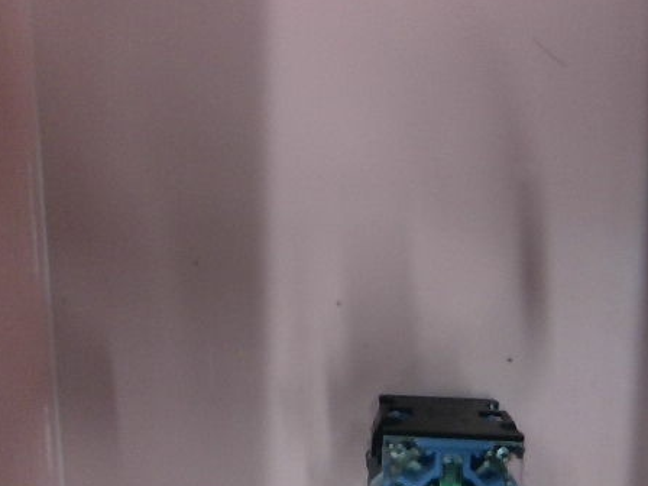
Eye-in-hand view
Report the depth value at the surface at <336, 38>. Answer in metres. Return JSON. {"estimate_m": 0.166}
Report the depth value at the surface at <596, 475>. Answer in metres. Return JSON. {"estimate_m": 0.176}
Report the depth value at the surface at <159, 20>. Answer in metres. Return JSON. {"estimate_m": 0.166}
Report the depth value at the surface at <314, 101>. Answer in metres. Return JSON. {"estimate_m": 0.168}
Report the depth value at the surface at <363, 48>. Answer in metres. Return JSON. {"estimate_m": 0.166}
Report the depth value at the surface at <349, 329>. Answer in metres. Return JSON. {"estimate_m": 0.175}
